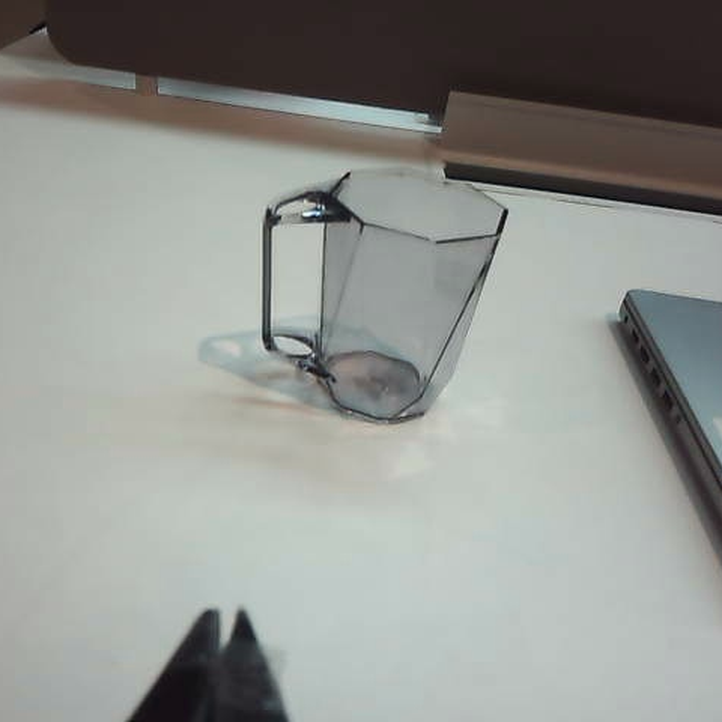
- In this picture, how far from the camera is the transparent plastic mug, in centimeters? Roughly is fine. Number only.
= 28
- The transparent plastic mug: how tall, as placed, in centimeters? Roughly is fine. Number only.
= 10
